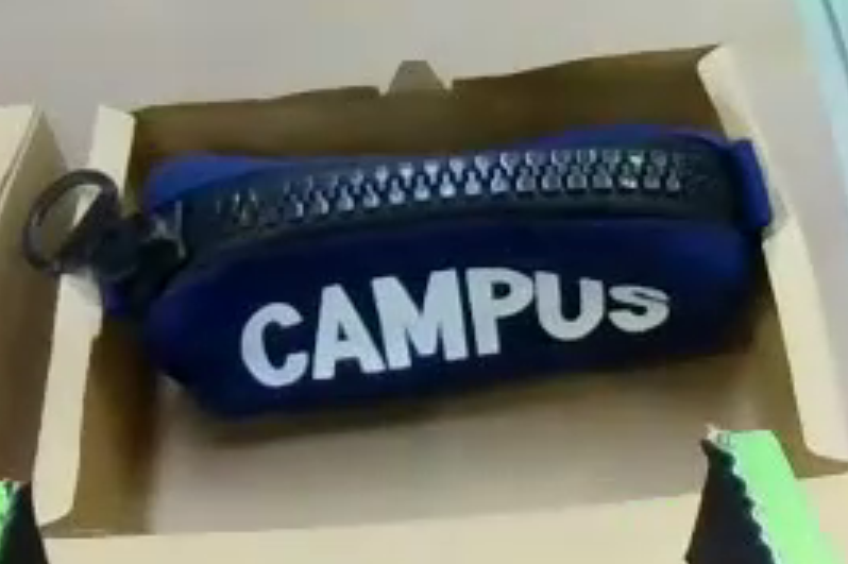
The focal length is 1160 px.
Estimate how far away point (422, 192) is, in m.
0.349
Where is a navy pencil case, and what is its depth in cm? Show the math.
Position in the image: (454, 278)
Edges: (103, 294), (758, 248)
Apparent span = sqrt((758 - 103)^2 + (294 - 248)^2) = 657 px
Actual span: about 21.4 cm
Depth = focal length * actual span / apparent span = 1160 * 21.4 / 657 = 37.8 cm
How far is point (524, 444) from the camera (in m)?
0.413
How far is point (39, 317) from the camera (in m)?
0.450
